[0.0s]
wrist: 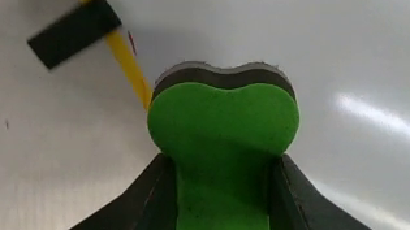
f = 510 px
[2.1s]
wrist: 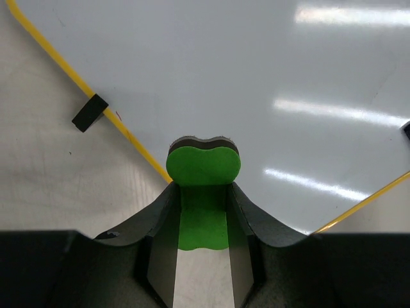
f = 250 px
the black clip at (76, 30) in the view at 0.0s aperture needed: 0.014 m
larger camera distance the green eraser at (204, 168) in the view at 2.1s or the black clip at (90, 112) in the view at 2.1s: the black clip
